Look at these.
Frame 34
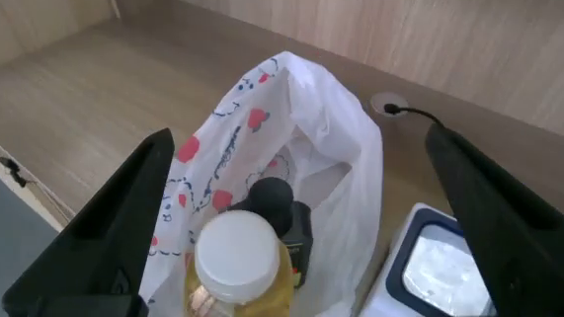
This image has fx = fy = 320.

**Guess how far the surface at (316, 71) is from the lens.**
0.359 meters.

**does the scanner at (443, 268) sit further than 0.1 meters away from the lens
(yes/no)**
Yes.

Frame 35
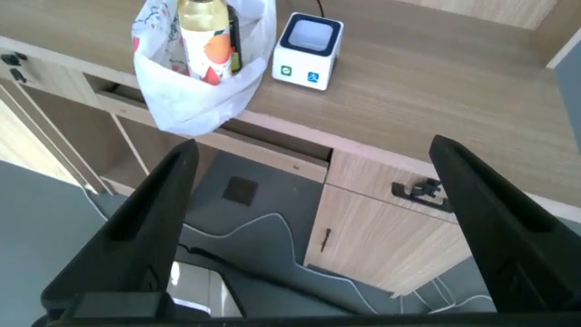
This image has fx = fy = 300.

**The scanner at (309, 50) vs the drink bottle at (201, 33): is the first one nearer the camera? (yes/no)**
No.

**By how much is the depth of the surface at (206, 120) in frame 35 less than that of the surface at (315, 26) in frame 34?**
0.154 meters.

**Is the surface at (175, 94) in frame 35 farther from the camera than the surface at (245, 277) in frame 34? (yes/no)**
Yes.

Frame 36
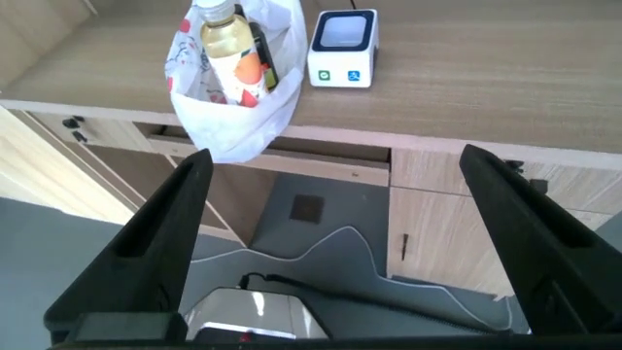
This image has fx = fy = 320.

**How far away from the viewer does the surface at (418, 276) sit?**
0.898 meters.

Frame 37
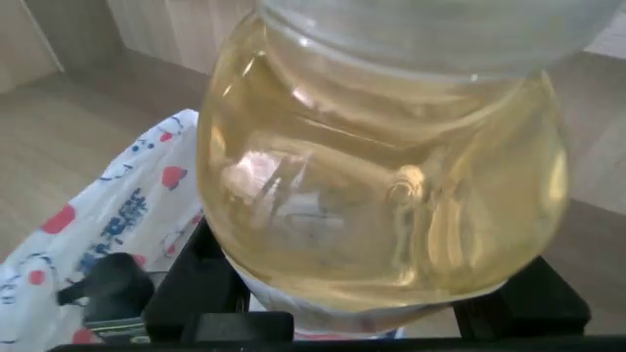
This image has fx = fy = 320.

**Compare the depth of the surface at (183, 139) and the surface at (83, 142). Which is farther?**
The surface at (83, 142).

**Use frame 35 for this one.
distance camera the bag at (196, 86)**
0.398 meters.

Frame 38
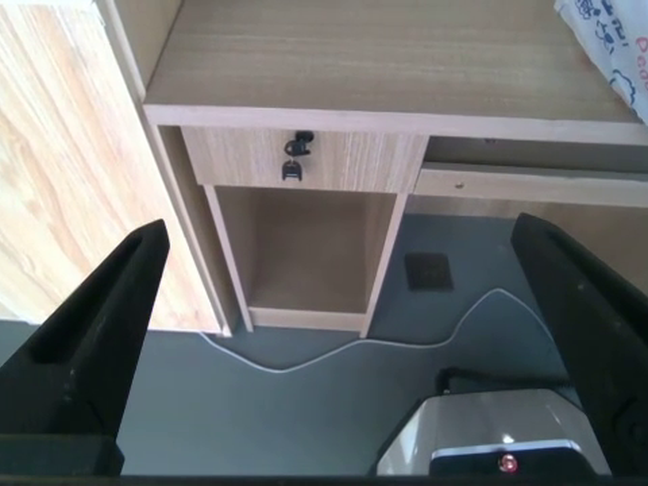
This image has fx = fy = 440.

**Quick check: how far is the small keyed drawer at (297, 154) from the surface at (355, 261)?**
0.561 meters.

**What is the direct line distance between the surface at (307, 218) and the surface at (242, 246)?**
0.287 meters.

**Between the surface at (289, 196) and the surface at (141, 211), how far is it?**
0.553 meters.

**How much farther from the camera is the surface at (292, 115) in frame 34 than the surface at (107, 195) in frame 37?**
0.124 meters.

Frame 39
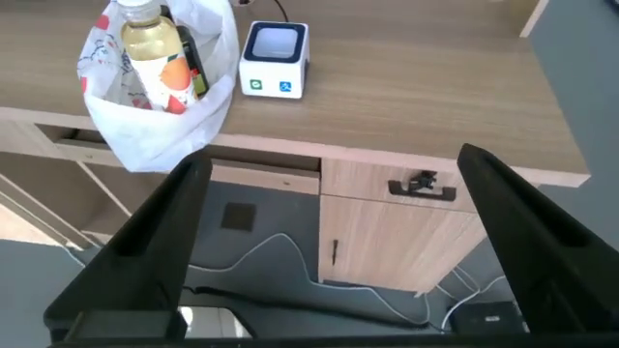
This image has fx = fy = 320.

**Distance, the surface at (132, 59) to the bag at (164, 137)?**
0.099 meters.

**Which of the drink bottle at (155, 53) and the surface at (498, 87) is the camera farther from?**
The surface at (498, 87).

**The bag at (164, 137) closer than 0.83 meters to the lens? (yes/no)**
Yes.

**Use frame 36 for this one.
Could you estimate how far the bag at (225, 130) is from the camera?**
0.426 meters.

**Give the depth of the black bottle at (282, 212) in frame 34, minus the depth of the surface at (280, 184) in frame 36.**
-1.069 meters.

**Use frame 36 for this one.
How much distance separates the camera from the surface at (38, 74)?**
0.699 meters.

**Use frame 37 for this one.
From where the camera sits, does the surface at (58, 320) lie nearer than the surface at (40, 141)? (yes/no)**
Yes.

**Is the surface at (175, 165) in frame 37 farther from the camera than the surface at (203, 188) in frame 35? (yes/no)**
No.

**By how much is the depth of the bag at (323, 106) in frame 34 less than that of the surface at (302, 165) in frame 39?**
0.188 meters.

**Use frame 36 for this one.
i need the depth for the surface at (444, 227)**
0.623 meters.

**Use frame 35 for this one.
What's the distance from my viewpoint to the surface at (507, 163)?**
0.437 meters.

